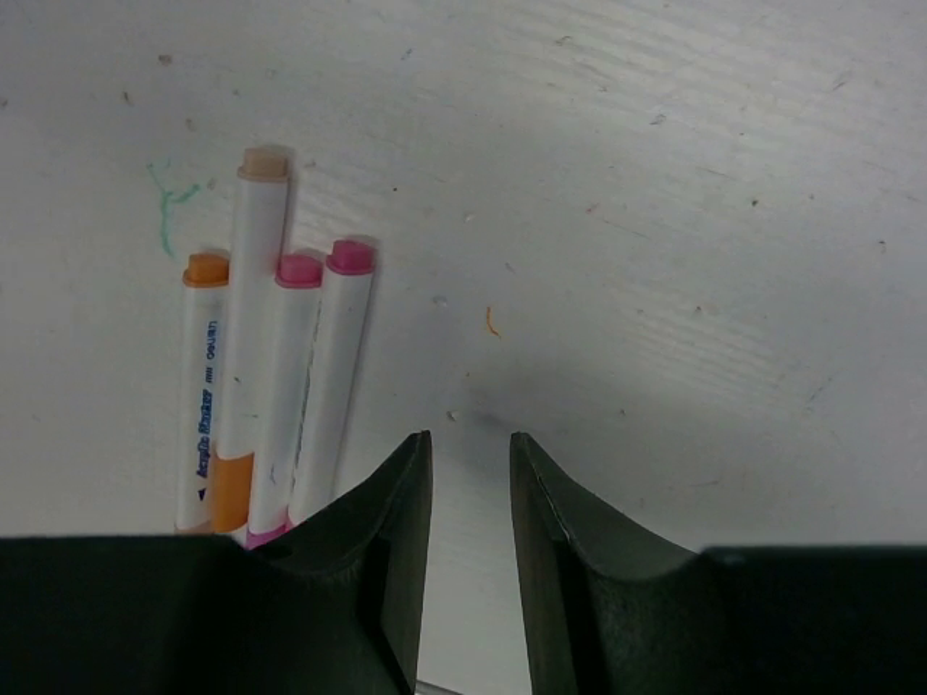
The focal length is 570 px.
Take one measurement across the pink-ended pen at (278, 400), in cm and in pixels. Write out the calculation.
Actual span ≈ 1.3 cm
Edges: (263, 399), (303, 404)
Span in the image = √((303 − 263)² + (404 − 399)²) = 40 px
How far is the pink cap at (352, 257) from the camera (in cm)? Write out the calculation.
Actual span ≈ 1.2 cm
Edges: (328, 255), (373, 260)
Span in the image = √((373 − 328)² + (260 − 255)²) = 45 px
Distance from the camera = focal length × actual span / span in the image = 570 × 1.2 / 45 = 15.2 cm
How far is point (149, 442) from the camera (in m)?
0.19
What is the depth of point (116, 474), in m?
0.20
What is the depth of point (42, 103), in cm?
15.3
